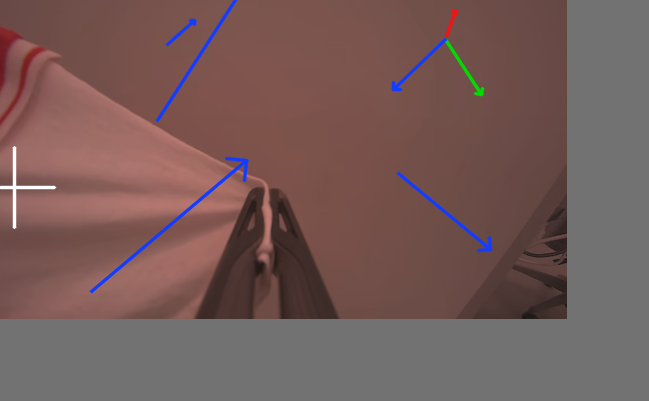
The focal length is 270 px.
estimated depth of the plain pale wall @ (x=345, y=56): 325 mm
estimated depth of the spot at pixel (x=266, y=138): 361 mm
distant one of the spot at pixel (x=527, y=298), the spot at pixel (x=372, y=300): The spot at pixel (x=527, y=298)
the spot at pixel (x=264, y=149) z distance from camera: 366 mm
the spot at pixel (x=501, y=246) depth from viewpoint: 373 mm
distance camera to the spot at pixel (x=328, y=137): 353 mm
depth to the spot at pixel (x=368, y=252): 396 mm
